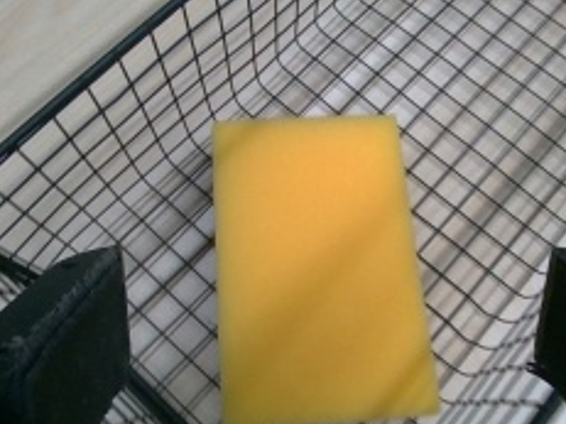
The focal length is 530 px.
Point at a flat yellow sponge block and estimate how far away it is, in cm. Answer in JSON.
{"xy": [324, 273], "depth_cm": 17.1}
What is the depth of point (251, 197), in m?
0.179
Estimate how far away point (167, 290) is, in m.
0.208
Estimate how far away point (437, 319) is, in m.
0.207
